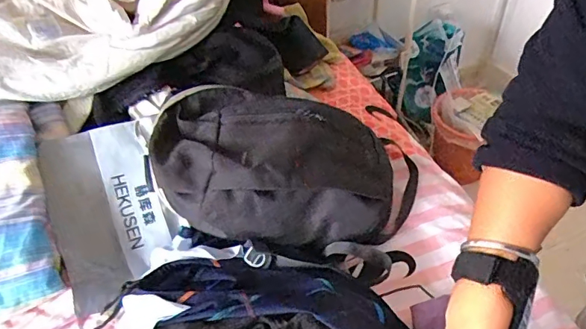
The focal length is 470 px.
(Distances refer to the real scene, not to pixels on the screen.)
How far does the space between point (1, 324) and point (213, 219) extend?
28.1 cm

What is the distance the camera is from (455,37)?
4.724ft

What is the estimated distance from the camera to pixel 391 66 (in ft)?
4.536

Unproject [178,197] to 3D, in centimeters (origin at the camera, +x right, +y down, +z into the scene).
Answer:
(-14.7, 4.2, 60.4)

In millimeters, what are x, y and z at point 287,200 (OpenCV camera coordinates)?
(-6, 47, 609)

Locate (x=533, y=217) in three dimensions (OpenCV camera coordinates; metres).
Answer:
(0.184, 0.041, 0.355)

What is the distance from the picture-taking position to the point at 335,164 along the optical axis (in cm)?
63.8

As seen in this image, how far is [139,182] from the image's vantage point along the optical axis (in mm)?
700

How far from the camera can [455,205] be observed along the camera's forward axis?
2.415 feet

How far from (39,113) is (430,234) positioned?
614 mm

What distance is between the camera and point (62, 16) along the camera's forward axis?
0.726 metres

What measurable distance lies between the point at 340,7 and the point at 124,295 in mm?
879

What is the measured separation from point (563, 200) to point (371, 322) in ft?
0.853

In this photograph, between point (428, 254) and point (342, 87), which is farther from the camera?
point (342, 87)

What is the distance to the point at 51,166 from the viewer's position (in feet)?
2.188

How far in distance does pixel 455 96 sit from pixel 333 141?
95.8 centimetres

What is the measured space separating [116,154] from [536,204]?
22.41 inches

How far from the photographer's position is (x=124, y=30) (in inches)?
29.36

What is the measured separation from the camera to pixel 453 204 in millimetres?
740

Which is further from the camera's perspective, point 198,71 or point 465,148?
point 465,148

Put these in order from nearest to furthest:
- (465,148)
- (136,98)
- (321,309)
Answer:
(321,309) < (136,98) < (465,148)

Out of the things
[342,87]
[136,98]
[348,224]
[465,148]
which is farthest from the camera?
[465,148]

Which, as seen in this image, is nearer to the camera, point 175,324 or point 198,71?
point 175,324
